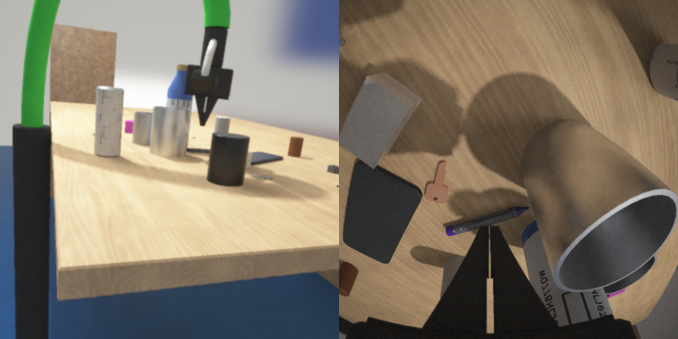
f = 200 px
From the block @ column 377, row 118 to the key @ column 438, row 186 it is eight centimetres.
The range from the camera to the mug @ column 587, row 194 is nine centimetres.
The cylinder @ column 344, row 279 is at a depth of twenty centimetres.
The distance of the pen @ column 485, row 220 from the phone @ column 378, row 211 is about eleven centimetres.
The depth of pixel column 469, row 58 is thirteen centimetres.
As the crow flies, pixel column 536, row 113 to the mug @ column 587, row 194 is nine centimetres.
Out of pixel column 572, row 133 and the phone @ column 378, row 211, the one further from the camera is the phone @ column 378, row 211.
